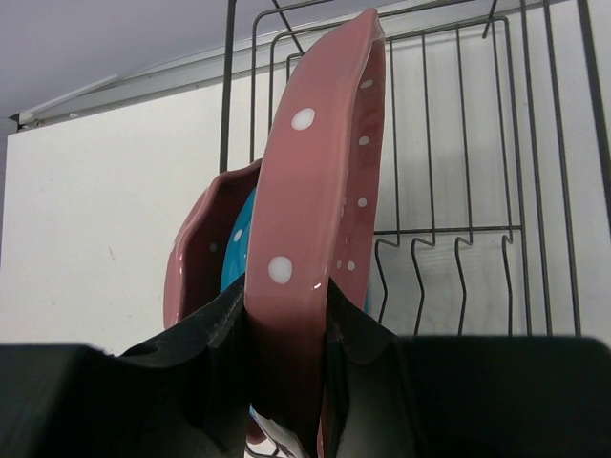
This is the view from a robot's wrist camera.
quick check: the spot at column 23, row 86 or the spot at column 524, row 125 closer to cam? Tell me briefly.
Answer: The spot at column 524, row 125, I think.
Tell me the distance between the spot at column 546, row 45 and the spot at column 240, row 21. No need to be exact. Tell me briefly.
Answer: 293 mm or so.
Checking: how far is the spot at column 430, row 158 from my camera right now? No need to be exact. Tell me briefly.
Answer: About 346 mm.
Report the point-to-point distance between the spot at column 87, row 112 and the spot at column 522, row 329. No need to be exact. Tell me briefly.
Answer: About 570 mm, straight-line.
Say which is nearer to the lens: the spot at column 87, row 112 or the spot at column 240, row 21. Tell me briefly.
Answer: The nearer one is the spot at column 240, row 21.
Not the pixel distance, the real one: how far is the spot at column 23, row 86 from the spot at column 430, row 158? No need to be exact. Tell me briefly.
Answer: Roughly 524 mm.
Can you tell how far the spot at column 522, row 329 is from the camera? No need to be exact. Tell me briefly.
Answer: The depth is 308 mm.
